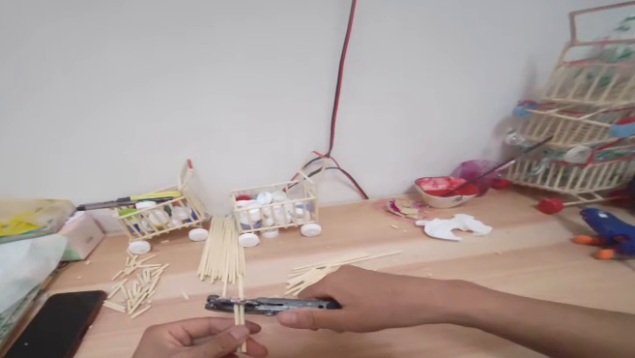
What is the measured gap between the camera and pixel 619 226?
1.516ft

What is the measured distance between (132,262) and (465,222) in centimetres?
53.0

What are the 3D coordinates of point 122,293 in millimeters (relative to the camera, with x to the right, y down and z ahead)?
(-262, 202, 349)

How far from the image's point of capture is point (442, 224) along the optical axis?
1.696 feet

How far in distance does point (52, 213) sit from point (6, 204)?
0.286 ft

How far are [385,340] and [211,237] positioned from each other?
0.317m

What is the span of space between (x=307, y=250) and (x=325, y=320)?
0.764 feet

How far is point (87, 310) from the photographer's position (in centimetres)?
31.2

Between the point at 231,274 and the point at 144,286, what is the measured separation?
4.90 inches

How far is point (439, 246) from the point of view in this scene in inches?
18.42

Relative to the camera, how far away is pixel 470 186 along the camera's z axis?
0.591 metres

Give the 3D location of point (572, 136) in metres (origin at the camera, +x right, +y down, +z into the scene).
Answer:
(0.364, -0.072, 0.547)

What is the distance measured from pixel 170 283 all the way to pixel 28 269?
20.3 centimetres

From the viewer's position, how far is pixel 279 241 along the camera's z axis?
1.563 feet

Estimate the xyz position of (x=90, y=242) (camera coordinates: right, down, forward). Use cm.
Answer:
(-38.3, 13.7, 44.7)

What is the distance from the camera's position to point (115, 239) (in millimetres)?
490

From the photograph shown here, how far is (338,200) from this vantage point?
60.0 centimetres

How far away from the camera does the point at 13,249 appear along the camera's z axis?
1.192 feet
